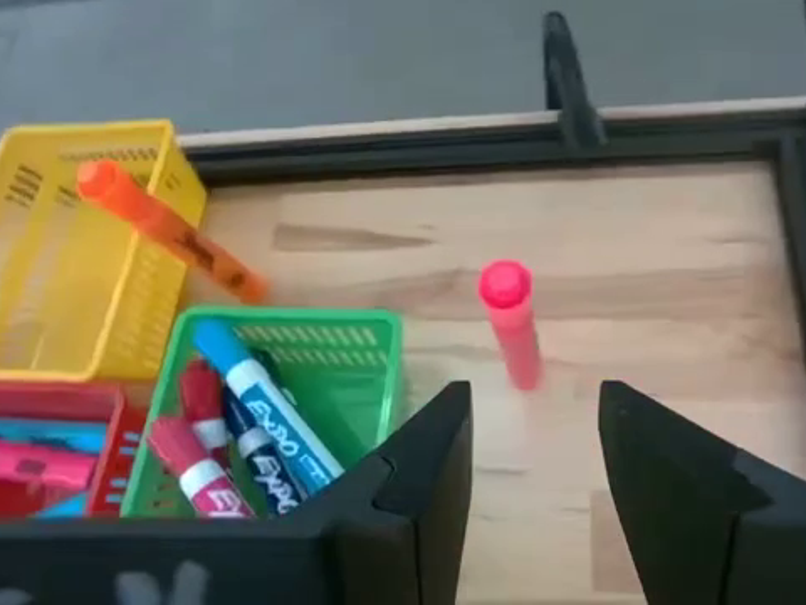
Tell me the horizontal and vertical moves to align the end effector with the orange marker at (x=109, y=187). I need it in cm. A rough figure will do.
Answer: left by 16 / up by 2
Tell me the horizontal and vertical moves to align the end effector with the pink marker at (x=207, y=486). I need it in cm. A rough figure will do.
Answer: left by 13 / down by 10
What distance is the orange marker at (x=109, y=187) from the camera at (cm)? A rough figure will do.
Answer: 22
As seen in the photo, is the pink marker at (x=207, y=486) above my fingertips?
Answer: no
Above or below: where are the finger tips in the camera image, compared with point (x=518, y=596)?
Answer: above
